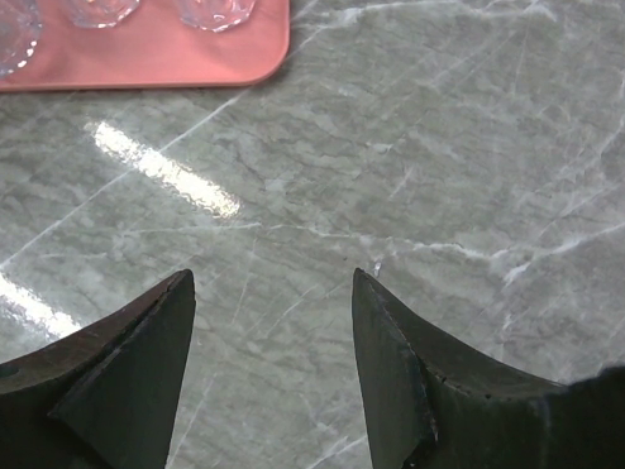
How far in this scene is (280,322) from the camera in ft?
1.070

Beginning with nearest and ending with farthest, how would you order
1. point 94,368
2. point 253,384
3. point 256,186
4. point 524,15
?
point 94,368, point 253,384, point 256,186, point 524,15

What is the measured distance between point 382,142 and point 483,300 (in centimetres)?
12.6

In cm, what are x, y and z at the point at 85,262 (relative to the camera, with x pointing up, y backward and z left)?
(-1.9, -32.9, 15.4)

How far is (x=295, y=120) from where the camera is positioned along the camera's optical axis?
34.8 cm

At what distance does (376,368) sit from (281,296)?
22.5 cm

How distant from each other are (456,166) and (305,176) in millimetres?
104

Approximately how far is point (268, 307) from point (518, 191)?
0.611 ft

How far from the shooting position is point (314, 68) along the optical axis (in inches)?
13.96

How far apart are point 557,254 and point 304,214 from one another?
17.1cm

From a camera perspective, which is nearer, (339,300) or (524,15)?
(339,300)

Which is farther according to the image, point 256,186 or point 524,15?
point 524,15

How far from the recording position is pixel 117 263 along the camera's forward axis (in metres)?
0.329

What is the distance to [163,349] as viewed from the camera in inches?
4.47

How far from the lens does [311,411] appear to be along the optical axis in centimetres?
31.8

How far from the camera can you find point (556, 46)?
0.362m

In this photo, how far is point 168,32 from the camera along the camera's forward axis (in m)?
0.353

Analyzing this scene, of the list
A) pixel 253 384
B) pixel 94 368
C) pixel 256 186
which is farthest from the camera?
pixel 256 186

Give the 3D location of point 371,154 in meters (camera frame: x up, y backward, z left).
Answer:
(0.055, -0.346, -0.040)

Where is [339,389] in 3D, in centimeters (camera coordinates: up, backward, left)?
(-9.9, -32.0, -1.7)

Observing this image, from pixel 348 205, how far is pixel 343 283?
0.053m

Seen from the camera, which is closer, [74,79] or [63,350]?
[63,350]

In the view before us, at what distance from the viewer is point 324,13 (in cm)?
36.2
